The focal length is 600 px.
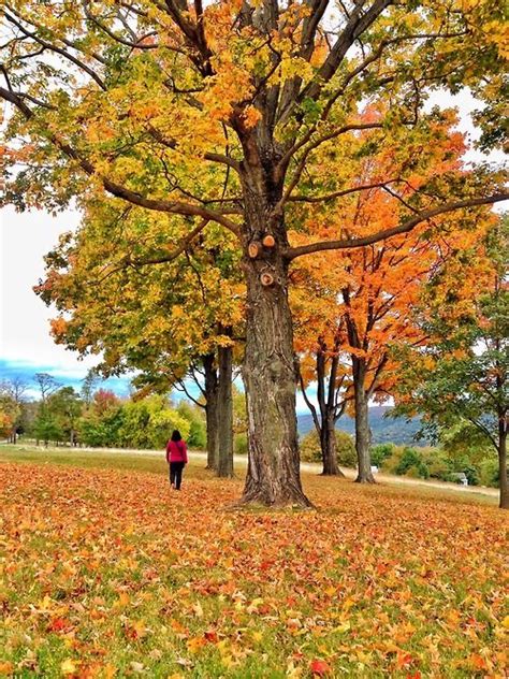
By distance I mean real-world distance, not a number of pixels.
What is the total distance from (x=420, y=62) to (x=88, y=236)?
32.5 ft

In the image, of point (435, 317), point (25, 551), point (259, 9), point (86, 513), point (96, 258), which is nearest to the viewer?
point (25, 551)

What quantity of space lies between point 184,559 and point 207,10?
9.48 metres

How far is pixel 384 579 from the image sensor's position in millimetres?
5875

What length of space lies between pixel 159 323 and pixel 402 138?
881 centimetres

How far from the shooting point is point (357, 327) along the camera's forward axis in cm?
2850

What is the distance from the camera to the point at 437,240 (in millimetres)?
12703

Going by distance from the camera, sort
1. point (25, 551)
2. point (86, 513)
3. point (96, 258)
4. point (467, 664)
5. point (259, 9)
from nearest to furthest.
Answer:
point (467, 664) → point (25, 551) → point (86, 513) → point (259, 9) → point (96, 258)

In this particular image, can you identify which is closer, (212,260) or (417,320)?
(212,260)

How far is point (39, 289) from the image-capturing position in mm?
24922

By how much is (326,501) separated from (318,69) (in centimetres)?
978

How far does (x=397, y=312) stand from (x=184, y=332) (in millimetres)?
13318

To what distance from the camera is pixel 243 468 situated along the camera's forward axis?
34.2 m

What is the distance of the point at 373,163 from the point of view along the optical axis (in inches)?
913

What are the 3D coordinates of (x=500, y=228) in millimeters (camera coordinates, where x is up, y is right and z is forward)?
(3443, 7635, 18609)

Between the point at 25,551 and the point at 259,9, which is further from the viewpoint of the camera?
the point at 259,9

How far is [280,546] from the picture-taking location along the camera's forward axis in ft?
23.7

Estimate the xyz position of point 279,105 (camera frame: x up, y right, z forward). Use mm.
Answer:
(4611, 498, 11859)

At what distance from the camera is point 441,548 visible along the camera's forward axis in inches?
309

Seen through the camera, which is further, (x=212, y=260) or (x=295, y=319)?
(x=295, y=319)

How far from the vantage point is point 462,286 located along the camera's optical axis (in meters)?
12.9

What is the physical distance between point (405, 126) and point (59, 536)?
8718 millimetres

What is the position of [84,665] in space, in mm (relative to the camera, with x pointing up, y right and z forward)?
(-1883, -983, 3471)
